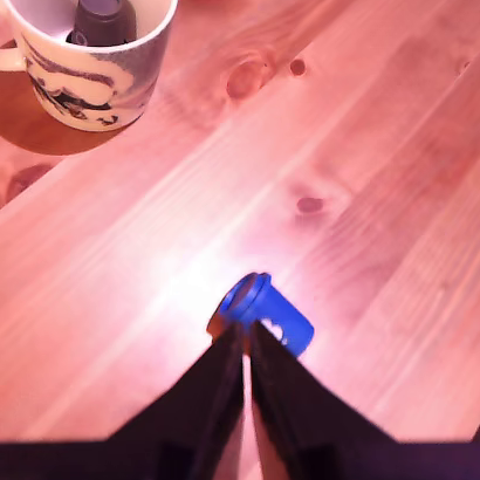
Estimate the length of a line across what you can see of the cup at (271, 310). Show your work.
Physical size ≈ 4.7 cm
Endpoints: (224, 297), (309, 322)
Apparent size = √((309 - 224)² + (322 - 297)²) = 89 px
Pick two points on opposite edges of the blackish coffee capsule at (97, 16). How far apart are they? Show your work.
Physical size ≈ 3.3 cm
Endpoints: (75, 16), (135, 16)
Apparent size = 135 - 75 = 60 px
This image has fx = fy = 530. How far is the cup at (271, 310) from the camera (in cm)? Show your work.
Distance from the camera = focal length · physical size / apparent size = 530 · 4.7 / 89 = 28.0 cm
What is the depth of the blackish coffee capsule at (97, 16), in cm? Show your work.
Distance from the camera = focal length · physical size / apparent size = 530 · 3.3 / 60 = 29.1 cm
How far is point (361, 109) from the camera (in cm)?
35.9
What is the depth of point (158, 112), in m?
0.325
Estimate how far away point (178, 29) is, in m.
0.351
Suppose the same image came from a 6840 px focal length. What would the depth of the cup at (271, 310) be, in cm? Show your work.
Distance from the camera = focal length · physical size / apparent size = 6840 · 4.7 / 89 = 361.2 cm
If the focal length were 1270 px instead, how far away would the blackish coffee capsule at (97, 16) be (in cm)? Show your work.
Distance from the camera = focal length · physical size / apparent size = 1270 · 3.3 / 60 = 69.8 cm
